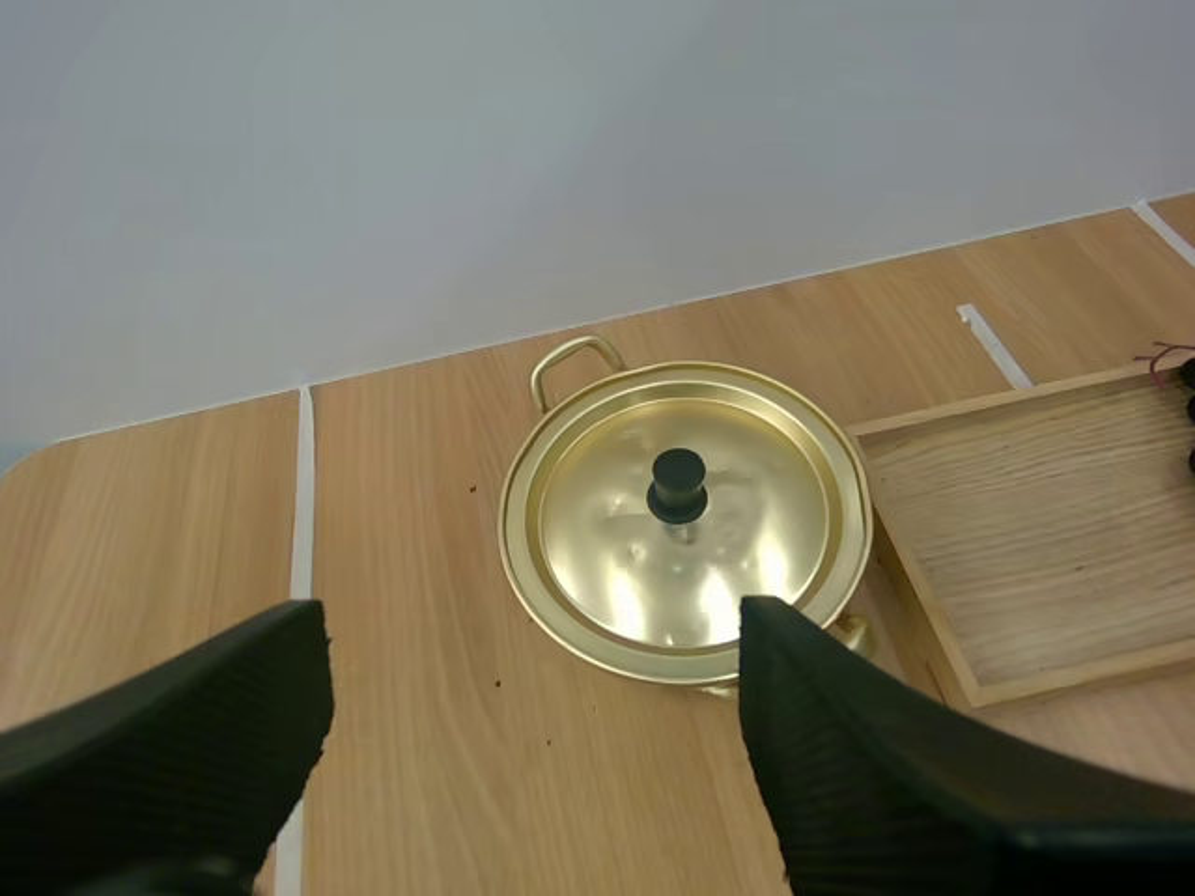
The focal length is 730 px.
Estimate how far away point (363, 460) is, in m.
0.464
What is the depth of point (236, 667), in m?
0.091
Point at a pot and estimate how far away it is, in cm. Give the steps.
Pixel: (684, 514)
Opposite edges: (505, 483), (864, 560)
Span in pixels = √((864 − 505)² + (560 − 483)²) = 367 px
Actual span ≈ 16.9 cm
Depth = focal length × actual span ÷ span in pixels = 730 × 16.9 ÷ 367 = 33.6 cm
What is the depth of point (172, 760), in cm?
7.9
